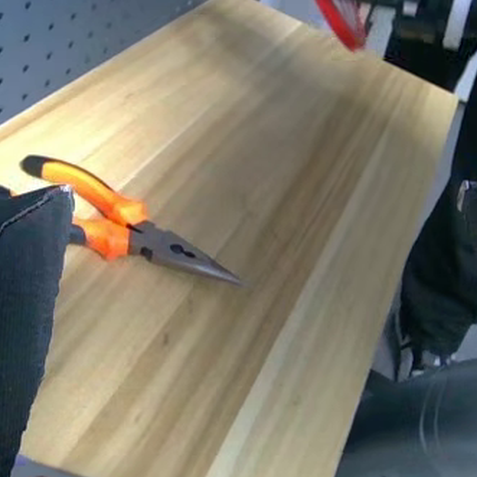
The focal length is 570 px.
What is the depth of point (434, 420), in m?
0.398
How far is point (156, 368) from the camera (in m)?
0.300
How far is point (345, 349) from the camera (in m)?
0.336
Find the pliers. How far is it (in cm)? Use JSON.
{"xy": [124, 232], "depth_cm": 34.4}
